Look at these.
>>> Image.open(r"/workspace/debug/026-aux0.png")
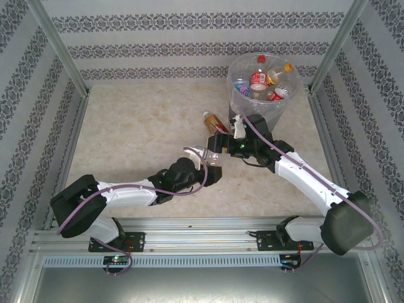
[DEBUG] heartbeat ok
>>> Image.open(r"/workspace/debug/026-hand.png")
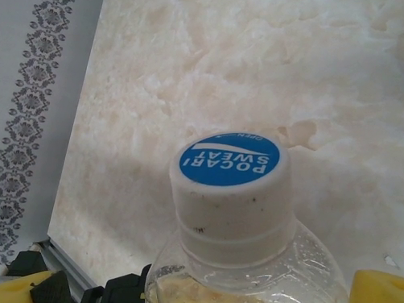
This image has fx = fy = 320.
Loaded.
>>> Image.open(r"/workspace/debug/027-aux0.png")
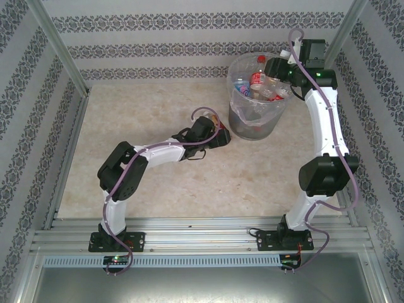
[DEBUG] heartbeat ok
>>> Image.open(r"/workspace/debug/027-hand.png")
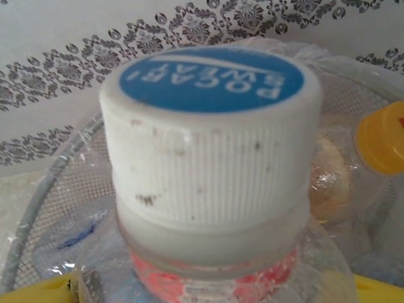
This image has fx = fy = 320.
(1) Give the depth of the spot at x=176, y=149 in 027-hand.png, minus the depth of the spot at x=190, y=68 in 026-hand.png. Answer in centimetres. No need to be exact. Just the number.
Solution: -37
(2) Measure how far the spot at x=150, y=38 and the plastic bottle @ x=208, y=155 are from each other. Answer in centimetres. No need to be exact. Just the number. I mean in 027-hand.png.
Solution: 35
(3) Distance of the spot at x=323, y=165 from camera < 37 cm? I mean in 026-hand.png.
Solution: yes
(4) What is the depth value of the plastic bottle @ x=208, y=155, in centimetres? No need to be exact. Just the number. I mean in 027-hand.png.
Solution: 5
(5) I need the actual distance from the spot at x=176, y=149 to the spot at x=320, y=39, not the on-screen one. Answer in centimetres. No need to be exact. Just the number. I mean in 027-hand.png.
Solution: 36
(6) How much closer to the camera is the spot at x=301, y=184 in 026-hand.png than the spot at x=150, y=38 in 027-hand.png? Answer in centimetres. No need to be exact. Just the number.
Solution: 9
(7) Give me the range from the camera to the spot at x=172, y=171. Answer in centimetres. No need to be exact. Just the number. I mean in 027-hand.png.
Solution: 6
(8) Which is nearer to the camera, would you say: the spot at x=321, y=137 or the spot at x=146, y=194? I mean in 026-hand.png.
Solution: spot at x=321, y=137
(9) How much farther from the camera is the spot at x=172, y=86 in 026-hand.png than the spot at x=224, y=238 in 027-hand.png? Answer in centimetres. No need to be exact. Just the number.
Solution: 38
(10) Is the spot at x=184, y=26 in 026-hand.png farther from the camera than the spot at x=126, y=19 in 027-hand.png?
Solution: yes
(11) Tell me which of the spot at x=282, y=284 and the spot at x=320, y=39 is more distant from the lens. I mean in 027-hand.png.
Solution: spot at x=320, y=39
